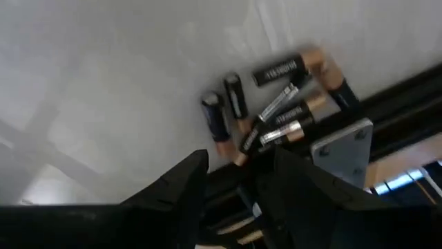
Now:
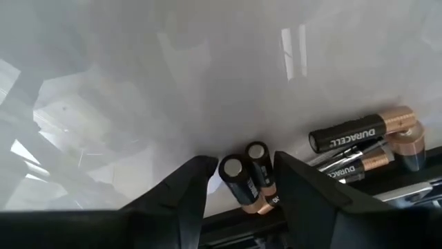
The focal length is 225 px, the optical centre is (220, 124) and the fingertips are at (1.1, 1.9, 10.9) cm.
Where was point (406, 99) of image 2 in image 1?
[321, 40]
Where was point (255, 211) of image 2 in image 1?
[233, 161]
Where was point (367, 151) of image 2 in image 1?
[305, 91]
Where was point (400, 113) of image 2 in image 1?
[316, 52]
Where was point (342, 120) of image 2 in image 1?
[276, 60]
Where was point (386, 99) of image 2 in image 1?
[307, 39]
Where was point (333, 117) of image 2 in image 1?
[267, 57]
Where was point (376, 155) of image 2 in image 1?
[315, 94]
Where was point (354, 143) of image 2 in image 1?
[288, 79]
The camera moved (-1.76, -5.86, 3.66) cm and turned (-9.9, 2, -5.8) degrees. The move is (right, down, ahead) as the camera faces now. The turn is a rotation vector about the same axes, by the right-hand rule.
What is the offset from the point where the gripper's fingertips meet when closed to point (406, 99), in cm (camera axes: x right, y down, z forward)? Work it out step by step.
Match in image 1: (321, 40)
Lens distortion: small
Without the rotation = (321, 40) rotated by (9.9, -2, 5.8) degrees = (330, 5)
Disparity in y = 5 − 99 = -94 px
Pixels from centre = 5 − 124 = -119 px
Depth = (focal length × move down − pixels from centre × move ahead) / disparity = (225 × (-5.86) − (-119) × 3.66) / (-94) = (-1318.5 − (-435.54)) / (-94) = -882.96 / (-94) = 9.4 cm
Right of the camera = (x − centre x) × depth / focal length = (406 − 220) × 9.4 / 225 = 7.8 cm
Down from the camera = (y − centre y) × depth / focal length = (99 − 124) × 9.4 / 225 = -1.0 cm
From the fingertips = (right, down, depth) − fingertips = (7.8, -1.0, 9.4) − (1.1, 1.9, 10.9) = (6.7, -2.9, -1.5) cm
Between the fingers? no
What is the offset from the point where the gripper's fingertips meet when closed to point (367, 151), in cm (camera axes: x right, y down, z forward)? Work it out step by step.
Match in image 1: (305, 91)
Lens distortion: small
Without the rotation = (305, 91) rotated by (9.9, -2, 5.8) degrees = (304, 59)
Disparity in y = 59 − 151 = -92 px
Pixels from centre = 59 − 124 = -65 px
Depth = (focal length × move down − pixels from centre × move ahead) / disparity = (225 × (-5.86) − (-65) × 3.66) / (-92) = (-1318.5 − (-237.9)) / (-92) = -1080.6 / (-92) = 11.7 cm
Right of the camera ≈ 7.8 cm
Down from the camera ≈ 1.4 cm
From the fingertips = (right, down, depth) − fingertips = (7.8, 1.4, 11.7) − (1.1, 1.9, 10.9) = (6.7, -0.5, 0.8) cm
Between the fingers? no
